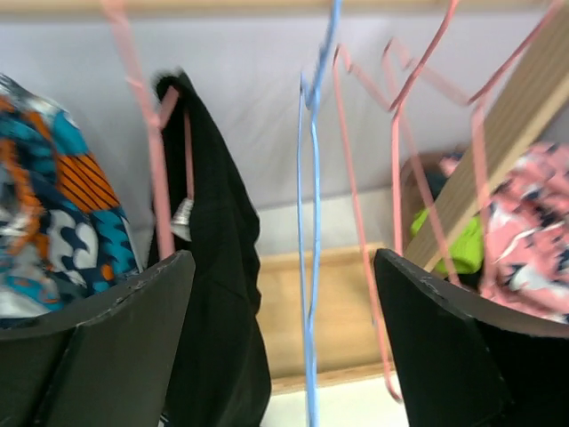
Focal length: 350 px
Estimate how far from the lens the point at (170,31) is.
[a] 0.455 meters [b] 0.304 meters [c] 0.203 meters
a

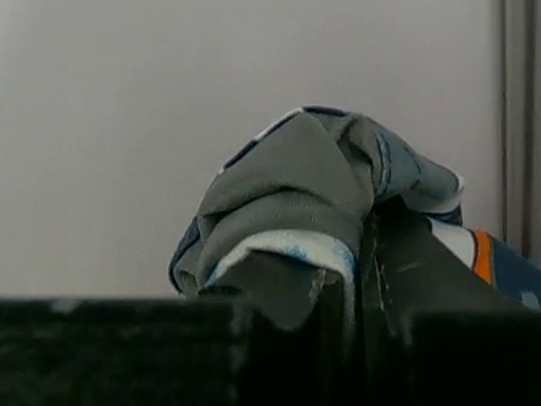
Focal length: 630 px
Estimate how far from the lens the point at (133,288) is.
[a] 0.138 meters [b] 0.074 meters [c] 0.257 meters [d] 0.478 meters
d

